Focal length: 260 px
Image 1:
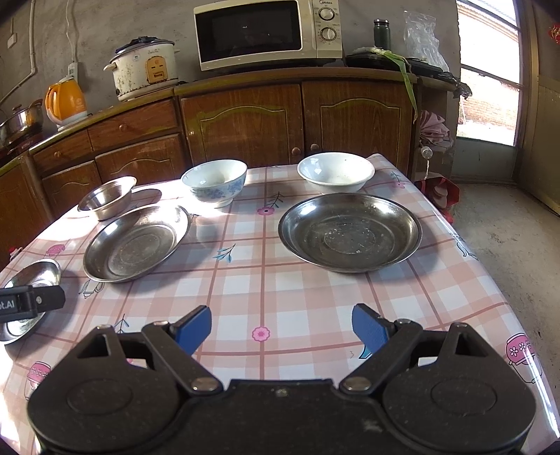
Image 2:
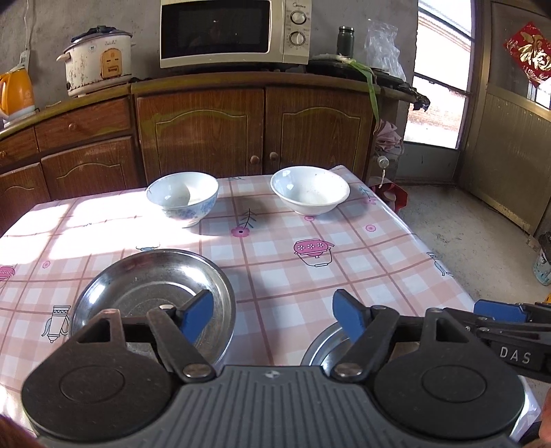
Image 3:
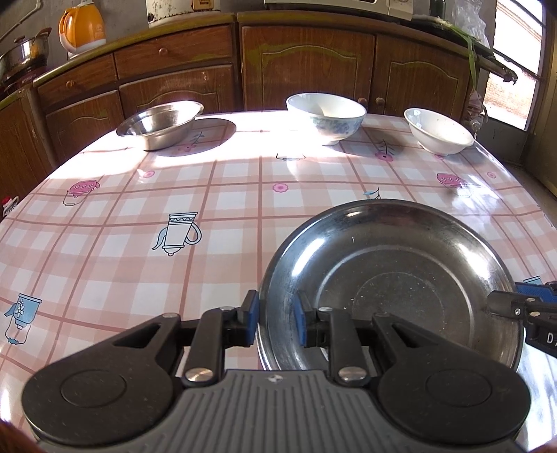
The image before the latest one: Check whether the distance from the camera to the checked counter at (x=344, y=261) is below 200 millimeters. no
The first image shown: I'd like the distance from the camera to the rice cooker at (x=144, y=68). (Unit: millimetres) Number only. 706
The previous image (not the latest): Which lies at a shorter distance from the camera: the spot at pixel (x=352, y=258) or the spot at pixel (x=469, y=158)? spot at pixel (x=352, y=258)
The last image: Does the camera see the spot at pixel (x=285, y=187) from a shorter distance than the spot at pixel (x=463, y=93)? yes
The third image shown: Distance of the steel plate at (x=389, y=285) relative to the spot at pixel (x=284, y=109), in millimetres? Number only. 656
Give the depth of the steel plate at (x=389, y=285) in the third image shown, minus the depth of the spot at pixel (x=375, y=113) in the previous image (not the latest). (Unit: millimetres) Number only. -510
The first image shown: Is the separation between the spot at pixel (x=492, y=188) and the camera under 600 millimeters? no
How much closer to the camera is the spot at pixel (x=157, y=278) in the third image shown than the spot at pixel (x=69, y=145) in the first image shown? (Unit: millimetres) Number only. 482
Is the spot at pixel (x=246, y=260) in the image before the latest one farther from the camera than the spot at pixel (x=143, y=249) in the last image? yes
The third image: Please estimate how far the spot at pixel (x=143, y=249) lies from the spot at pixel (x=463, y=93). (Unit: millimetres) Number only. 994
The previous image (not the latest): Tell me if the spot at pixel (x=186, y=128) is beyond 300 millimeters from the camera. yes
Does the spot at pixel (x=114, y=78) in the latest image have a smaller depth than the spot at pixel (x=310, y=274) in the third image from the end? no
